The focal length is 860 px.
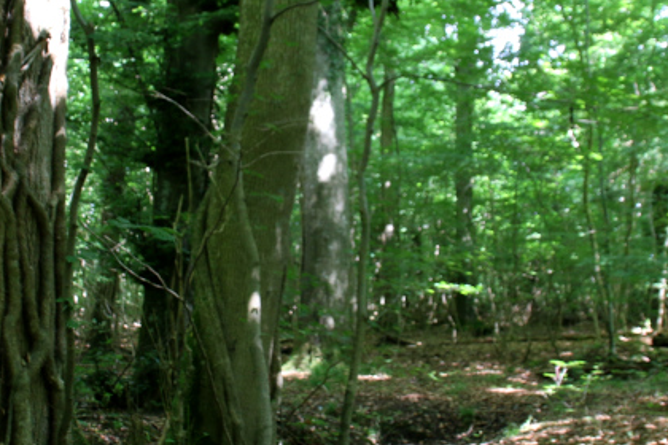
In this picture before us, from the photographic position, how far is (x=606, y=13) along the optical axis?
46.7 ft

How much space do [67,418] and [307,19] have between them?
3755 mm

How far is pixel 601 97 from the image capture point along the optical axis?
20.5 ft

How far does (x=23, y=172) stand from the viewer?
3.81 m

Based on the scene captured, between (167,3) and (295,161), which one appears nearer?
(295,161)

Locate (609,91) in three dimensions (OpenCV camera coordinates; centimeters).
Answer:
(208, -100, 655)

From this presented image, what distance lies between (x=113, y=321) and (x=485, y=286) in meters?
10.9

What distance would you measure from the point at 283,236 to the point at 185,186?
8.18 ft

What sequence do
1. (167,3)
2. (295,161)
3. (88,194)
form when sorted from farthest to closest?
(88,194), (167,3), (295,161)

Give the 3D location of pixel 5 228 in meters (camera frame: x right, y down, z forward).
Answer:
(-1.45, 0.02, 3.74)

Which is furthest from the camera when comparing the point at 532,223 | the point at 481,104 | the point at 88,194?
the point at 481,104

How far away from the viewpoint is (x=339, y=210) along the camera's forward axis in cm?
1235

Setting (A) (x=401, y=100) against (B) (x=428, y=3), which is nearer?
(B) (x=428, y=3)

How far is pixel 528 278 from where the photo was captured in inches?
704

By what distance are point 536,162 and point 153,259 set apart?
740cm

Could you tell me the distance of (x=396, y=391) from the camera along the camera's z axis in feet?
34.9

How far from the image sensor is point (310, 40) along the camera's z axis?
5982 mm

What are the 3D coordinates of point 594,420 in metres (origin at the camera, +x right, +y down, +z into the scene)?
(2.55, 1.94, 8.68)

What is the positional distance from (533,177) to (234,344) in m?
10.3

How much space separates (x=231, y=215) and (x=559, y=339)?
38.0 feet

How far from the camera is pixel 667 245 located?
47.4 feet

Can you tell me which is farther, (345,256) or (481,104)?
(481,104)

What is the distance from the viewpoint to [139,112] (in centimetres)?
792
